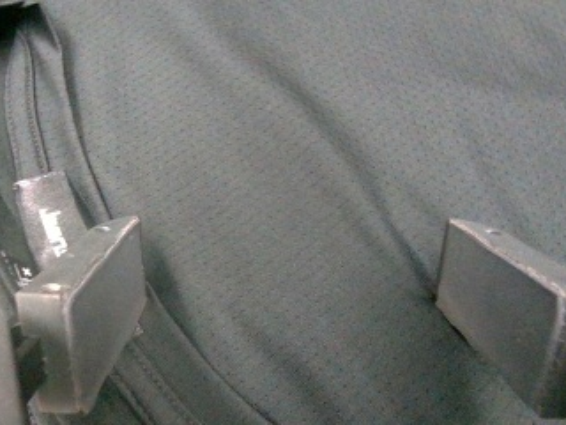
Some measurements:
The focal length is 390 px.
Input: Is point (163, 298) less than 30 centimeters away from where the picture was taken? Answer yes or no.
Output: yes
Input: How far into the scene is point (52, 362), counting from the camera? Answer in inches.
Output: approximately 2.5 inches
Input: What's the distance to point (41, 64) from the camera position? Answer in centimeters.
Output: approximately 15.7 centimeters
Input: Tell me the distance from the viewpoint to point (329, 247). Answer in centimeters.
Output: approximately 13.4 centimeters
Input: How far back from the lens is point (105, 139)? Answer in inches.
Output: approximately 5.7 inches
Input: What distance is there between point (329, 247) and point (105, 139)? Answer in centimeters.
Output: approximately 9.5 centimeters
